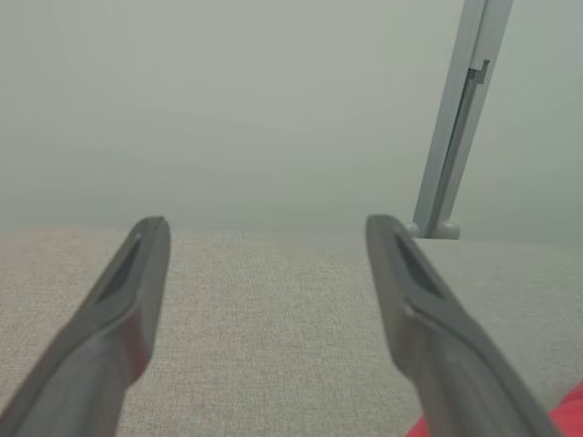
Depth-wise, of the surface at (116, 198) and the surface at (213, 0), the nearer is the surface at (213, 0).
The surface at (506, 129) sits 75 centimeters from the camera.
The surface at (213, 0) and the surface at (247, 204) are 29 centimeters apart.
The distance between the camera and the surface at (125, 100) comes out to 66 centimeters.
The distance between the camera and the surface at (143, 108) comes out to 67 centimeters.
The actual distance between the surface at (116, 198) and the surface at (125, 100) is close to 15 centimeters.
Seen from the camera, the surface at (247, 204) lies at a depth of 75 centimeters.
